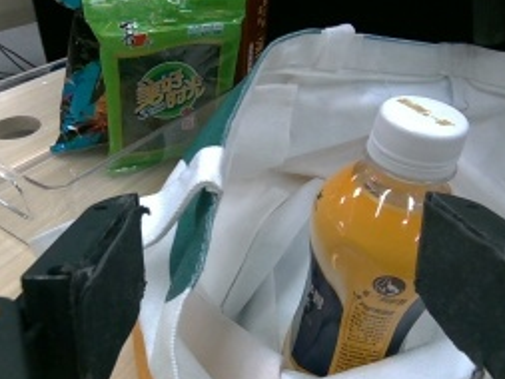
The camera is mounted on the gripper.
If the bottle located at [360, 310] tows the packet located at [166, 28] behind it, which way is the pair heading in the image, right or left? Right
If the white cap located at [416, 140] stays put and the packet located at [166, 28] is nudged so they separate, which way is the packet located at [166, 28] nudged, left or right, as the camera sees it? Left
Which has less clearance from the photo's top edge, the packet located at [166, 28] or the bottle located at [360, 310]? The packet
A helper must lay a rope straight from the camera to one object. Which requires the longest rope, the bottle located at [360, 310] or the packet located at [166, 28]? The packet
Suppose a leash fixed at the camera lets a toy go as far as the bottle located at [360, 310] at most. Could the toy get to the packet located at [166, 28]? No
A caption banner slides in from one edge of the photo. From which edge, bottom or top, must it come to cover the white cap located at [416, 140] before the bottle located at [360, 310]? Top
